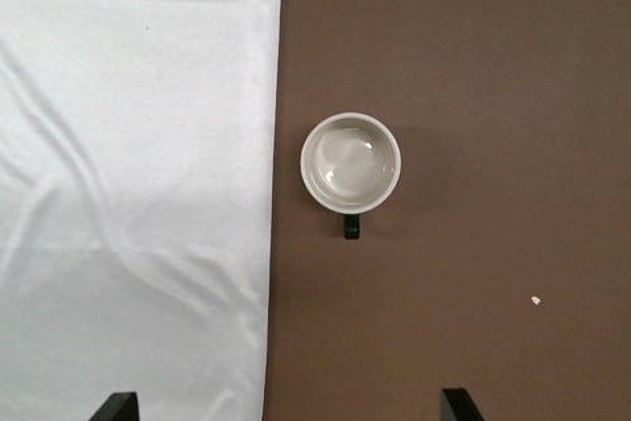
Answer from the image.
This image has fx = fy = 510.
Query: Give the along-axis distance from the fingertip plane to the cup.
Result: 41.1 centimeters
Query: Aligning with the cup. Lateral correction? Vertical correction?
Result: right: 4.2 centimeters, then up: 7.7 centimeters
